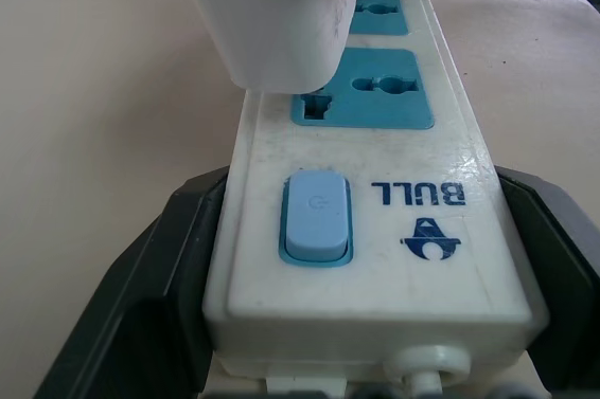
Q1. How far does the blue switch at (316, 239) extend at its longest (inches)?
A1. 0.7 inches.

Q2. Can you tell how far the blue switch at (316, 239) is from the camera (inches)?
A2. 2.7 inches.

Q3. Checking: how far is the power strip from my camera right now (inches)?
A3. 2.6 inches.

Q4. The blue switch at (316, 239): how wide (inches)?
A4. 0.5 inches.

